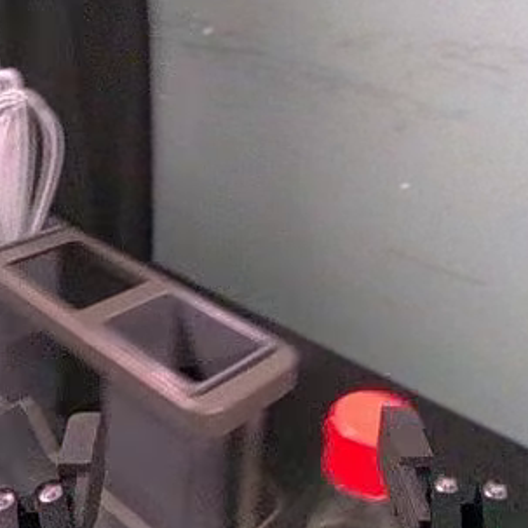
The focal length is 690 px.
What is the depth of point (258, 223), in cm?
98.5
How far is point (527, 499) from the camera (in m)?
0.430
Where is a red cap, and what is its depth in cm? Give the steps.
Position in the image: (356, 441)
Edges: (345, 491), (378, 391)
Apparent size = √((378 − 345)² + (491 − 391)²) = 105 px
True size ≈ 3.6 cm
Distance = focal length × true size ÷ apparent size = 690 × 3.6 ÷ 105 = 23.7 cm
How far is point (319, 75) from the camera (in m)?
0.855
